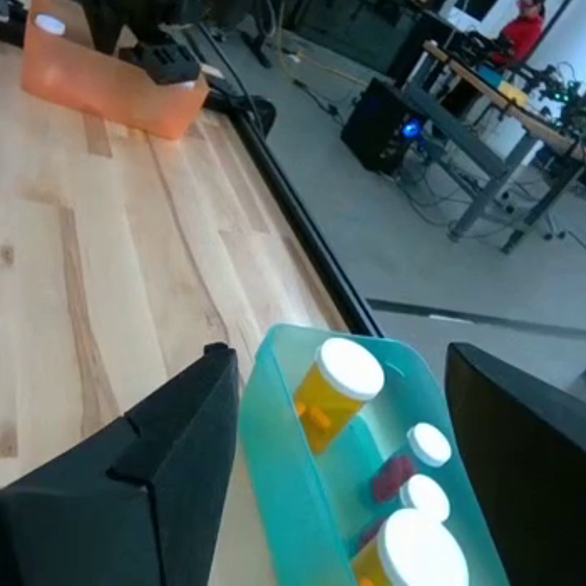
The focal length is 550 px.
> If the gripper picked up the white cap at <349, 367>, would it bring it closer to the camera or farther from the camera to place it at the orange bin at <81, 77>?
Farther
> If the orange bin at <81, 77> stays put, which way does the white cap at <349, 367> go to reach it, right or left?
Left
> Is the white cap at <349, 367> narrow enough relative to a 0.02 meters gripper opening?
No
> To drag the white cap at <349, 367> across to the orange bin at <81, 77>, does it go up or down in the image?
Up
